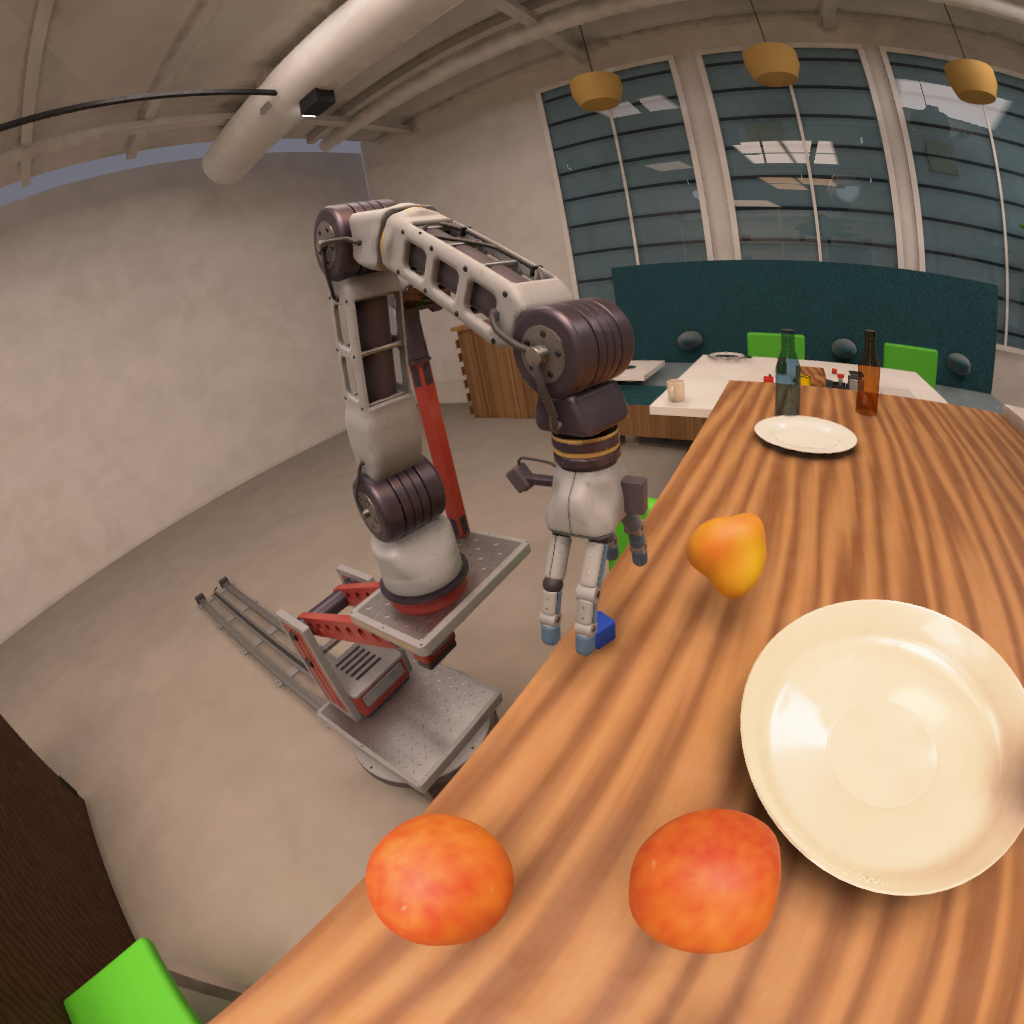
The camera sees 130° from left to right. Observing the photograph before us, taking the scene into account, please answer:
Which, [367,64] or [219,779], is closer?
[219,779]

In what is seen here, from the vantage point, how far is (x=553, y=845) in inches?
11.79

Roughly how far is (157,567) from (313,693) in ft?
9.07

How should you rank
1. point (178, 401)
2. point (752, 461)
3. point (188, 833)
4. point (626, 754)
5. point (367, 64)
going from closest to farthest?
point (626, 754), point (752, 461), point (188, 833), point (367, 64), point (178, 401)

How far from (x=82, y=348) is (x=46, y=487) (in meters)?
1.46

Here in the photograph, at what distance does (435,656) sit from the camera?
928 mm

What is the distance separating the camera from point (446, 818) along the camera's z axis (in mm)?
224

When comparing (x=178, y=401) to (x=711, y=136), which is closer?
(x=711, y=136)

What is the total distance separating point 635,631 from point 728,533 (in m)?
0.17

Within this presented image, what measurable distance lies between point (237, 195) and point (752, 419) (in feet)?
20.14

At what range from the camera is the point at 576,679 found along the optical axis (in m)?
0.46

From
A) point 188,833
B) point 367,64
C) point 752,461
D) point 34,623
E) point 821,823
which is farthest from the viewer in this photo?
point 34,623

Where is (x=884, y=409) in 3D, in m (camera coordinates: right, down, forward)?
(1.115, -0.307, 1.003)

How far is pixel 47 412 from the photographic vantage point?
2709 mm

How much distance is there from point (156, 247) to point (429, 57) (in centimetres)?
350.3

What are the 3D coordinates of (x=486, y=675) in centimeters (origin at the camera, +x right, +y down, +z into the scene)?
(-10.3, 65.9, 173.6)

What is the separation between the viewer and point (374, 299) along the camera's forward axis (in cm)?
54.1

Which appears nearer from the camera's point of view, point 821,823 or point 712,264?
point 821,823

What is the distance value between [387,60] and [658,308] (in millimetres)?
3684

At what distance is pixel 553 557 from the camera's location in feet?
1.32

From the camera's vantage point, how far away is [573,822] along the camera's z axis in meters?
0.32

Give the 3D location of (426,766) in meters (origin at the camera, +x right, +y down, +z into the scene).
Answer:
(-0.235, 0.701, 1.092)

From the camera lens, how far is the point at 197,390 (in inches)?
164.09
